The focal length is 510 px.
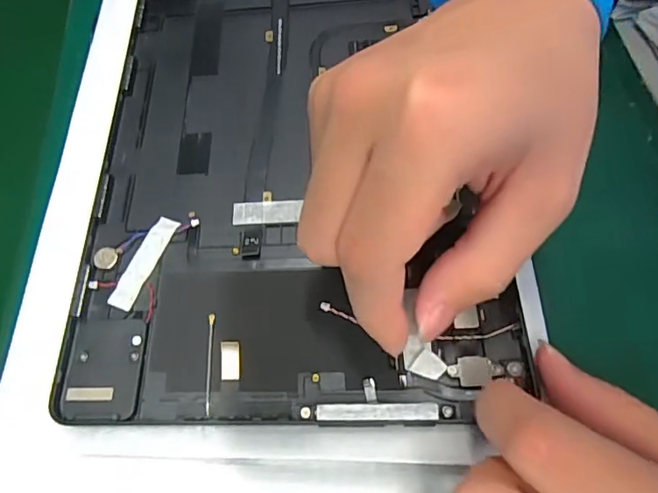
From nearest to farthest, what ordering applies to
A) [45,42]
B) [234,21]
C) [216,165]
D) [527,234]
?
1. [527,234]
2. [216,165]
3. [234,21]
4. [45,42]

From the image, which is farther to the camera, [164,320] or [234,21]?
[234,21]

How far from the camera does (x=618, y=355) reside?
238 mm

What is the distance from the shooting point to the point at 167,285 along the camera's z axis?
0.651 feet

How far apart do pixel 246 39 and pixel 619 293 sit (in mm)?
218

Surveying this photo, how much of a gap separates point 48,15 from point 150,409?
4.436ft

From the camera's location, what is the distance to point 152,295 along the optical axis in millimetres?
197

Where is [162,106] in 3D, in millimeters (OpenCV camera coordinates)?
(-82, -69, 239)

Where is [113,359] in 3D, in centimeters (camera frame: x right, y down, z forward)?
(-7.9, 4.1, 18.4)

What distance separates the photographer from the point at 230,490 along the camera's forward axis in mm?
175

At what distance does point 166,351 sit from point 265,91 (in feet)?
0.424

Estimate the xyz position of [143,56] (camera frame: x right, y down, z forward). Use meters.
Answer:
(-0.096, -0.098, 0.249)

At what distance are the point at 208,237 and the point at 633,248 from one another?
19.9cm

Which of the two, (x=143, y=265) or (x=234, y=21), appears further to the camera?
(x=234, y=21)

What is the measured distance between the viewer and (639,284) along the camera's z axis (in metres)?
0.245

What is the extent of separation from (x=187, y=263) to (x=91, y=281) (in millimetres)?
38

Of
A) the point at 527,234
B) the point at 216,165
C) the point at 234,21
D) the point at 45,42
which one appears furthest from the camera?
the point at 45,42

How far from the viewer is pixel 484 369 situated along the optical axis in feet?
0.586

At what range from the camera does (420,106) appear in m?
0.123

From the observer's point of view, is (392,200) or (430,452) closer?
(392,200)

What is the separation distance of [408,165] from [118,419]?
0.132 metres

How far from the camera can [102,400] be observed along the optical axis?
0.584ft

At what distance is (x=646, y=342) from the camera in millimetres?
237
